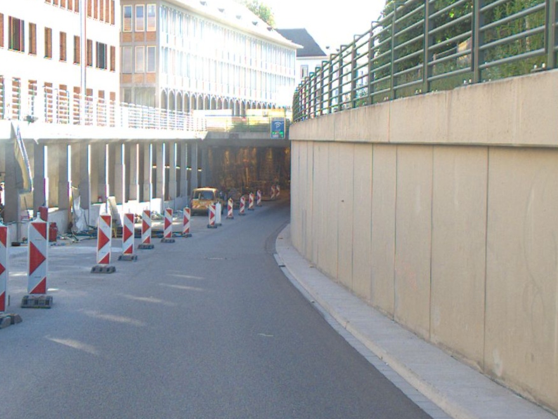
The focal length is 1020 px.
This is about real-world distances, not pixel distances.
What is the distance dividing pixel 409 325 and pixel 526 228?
14.3 feet

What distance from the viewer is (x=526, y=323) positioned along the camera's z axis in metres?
8.05

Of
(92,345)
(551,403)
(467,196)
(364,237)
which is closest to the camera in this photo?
(551,403)

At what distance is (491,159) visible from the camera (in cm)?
895

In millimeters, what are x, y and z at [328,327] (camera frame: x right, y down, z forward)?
(615, 1400, 12952)

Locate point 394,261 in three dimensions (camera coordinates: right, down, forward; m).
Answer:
(1.45, 0.63, 13.18)

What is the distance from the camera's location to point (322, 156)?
2266 centimetres

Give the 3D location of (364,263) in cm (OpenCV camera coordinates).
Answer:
(129, 79, 1589)

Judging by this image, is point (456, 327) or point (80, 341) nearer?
point (456, 327)

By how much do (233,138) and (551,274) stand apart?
72285 mm

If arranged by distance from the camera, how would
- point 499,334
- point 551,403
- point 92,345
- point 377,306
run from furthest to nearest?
1. point 377,306
2. point 92,345
3. point 499,334
4. point 551,403

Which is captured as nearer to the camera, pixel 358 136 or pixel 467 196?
pixel 467 196

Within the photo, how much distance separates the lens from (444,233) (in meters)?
10.6

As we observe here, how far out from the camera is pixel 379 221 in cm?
1442

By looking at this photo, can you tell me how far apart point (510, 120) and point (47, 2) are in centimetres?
6864

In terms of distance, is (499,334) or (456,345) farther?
(456,345)

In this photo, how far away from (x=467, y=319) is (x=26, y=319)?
5969 mm

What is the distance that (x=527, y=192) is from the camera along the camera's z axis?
26.2 feet

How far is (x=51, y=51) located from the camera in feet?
242

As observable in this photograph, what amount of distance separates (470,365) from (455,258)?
1152 mm

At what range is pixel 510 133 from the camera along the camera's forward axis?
8.13 meters

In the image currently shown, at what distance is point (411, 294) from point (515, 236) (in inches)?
155

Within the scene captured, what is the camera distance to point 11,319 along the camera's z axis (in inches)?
486
